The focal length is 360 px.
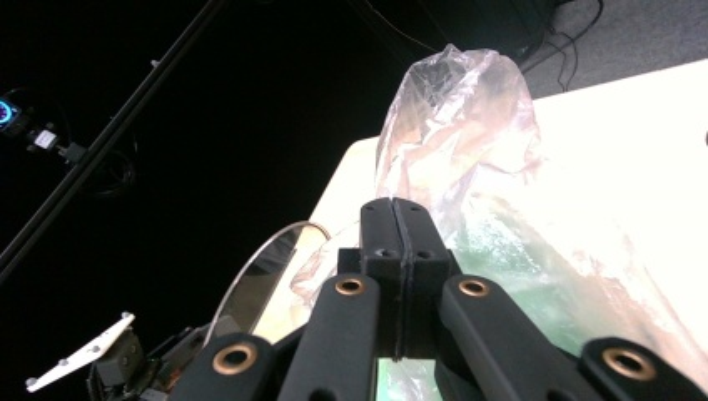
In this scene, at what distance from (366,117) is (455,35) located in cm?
52.1

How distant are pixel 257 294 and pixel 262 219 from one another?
896mm

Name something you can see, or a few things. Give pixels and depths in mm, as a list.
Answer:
- plastic bag (468, 141): 162 mm

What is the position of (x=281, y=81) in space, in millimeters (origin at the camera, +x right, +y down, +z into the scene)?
(-246, -407, 1237)

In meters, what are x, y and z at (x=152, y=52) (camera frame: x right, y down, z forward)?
(-0.552, -0.406, 0.991)

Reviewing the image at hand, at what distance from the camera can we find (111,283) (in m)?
0.967

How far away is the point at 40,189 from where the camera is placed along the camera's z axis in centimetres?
86.8

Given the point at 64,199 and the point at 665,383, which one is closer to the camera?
the point at 665,383

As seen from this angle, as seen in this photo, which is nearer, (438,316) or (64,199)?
(438,316)

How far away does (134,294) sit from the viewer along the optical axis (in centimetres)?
100.2

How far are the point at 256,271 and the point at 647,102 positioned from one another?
1.270 feet

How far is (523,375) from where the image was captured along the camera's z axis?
0.051m

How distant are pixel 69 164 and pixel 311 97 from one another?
74.9cm

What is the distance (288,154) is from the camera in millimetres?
1271

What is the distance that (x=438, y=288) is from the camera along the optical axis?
3.16 inches

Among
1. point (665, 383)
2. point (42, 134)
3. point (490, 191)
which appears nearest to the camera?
point (665, 383)

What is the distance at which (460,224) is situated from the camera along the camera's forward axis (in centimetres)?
13.8

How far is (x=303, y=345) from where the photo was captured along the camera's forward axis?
57 mm
